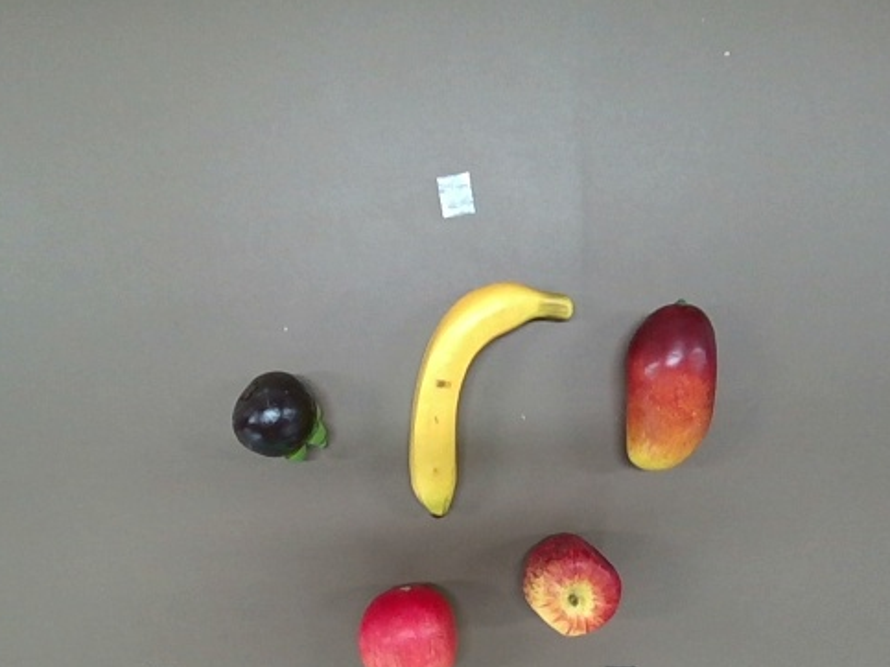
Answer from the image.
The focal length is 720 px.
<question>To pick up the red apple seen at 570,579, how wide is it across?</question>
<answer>My estimate is 7.3 cm.</answer>
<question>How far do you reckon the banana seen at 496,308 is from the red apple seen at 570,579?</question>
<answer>My estimate is 20.1 cm.</answer>
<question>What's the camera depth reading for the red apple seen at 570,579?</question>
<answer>Roughly 51.2 cm.</answer>
